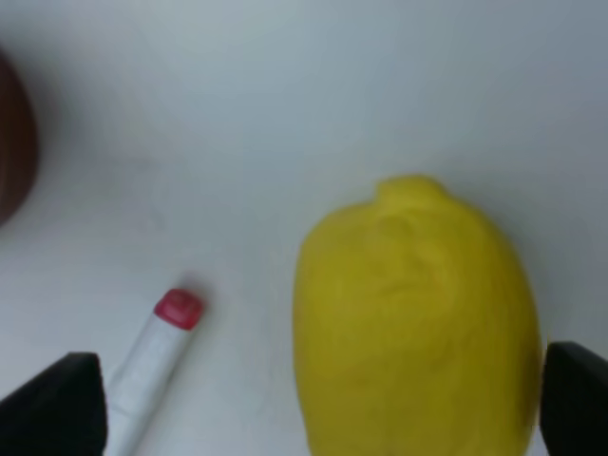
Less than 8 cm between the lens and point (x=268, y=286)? No.
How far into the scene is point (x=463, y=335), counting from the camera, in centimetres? 11.8
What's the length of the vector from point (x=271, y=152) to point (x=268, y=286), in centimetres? 4.2
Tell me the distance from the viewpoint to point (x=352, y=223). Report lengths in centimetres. 13.3
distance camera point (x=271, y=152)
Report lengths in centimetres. 16.7
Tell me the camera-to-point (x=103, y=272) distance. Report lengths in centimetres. 18.3
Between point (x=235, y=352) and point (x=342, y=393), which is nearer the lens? point (x=342, y=393)
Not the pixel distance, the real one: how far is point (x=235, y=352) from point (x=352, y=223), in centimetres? 7.6
